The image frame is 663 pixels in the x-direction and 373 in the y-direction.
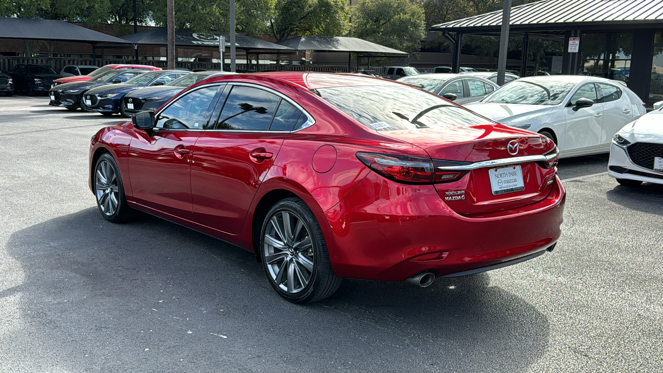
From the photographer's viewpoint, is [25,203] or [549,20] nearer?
[25,203]

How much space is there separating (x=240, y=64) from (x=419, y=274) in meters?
47.7

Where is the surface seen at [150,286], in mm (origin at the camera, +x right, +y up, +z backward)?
(-1353, -744, -4539)

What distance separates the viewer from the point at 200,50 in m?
48.5

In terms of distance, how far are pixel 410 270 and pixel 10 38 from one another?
109 ft

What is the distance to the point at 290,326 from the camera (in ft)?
12.7

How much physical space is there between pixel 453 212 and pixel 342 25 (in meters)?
41.4

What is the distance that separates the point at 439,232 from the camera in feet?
11.9

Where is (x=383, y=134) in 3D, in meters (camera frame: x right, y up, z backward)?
(0.34, 0.34, -3.99)

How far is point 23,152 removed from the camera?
10.8 metres

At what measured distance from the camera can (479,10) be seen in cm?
5091

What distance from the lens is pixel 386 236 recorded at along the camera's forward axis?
367 centimetres

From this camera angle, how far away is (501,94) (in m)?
11.2

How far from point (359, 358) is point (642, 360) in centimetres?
161

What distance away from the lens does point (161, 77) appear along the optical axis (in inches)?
802

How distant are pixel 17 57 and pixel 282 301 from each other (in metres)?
35.7

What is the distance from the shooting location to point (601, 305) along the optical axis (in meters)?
4.29

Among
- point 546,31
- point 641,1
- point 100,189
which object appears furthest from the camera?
point 546,31

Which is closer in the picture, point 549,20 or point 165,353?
point 165,353

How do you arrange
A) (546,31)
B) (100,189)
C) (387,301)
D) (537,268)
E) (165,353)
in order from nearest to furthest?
(165,353)
(387,301)
(537,268)
(100,189)
(546,31)

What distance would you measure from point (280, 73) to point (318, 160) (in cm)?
138

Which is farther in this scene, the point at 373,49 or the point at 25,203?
the point at 373,49

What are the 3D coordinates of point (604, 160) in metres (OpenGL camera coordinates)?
(5.05, 0.49, -11.25)
